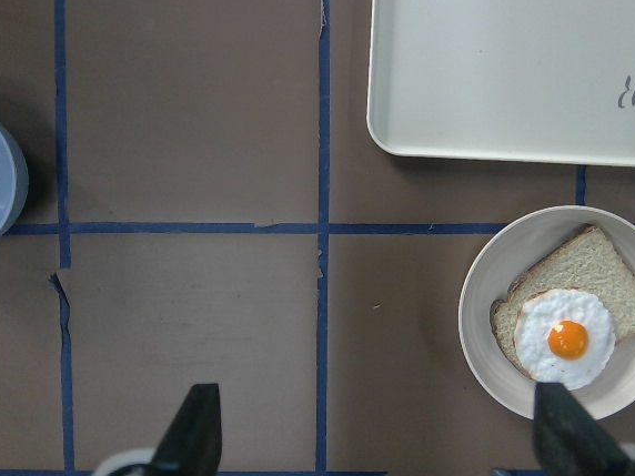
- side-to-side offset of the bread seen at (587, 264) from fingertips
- right 21.4 centimetres
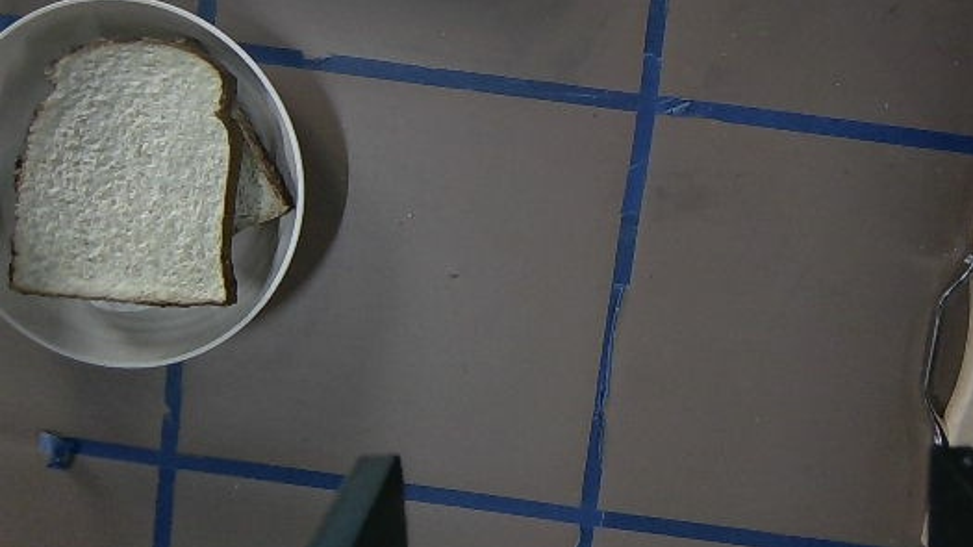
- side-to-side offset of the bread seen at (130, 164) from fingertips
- left 25.1 centimetres
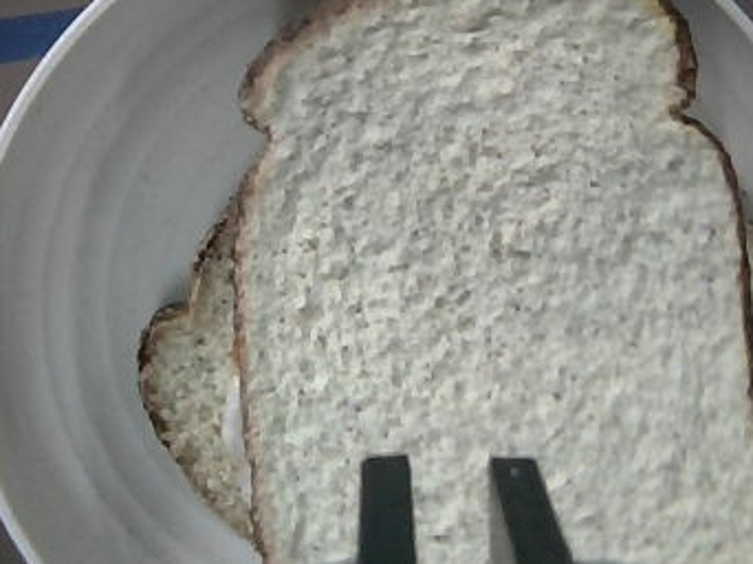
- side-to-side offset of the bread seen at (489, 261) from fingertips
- right 1.2 centimetres
